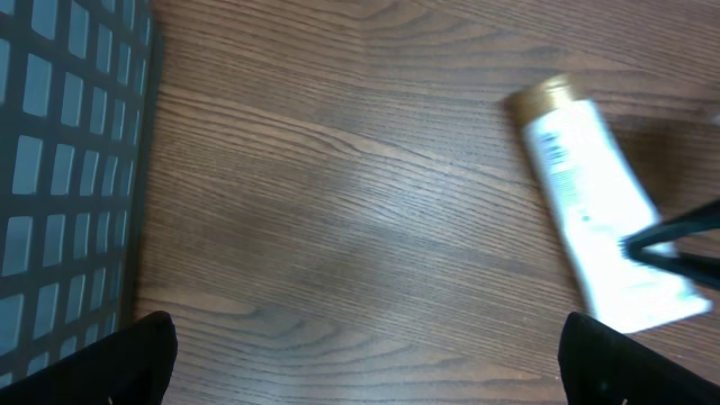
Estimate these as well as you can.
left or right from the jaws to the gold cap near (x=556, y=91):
right
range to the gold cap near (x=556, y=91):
11.8 in
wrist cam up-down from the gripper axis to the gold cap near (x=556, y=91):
up 0.9 in
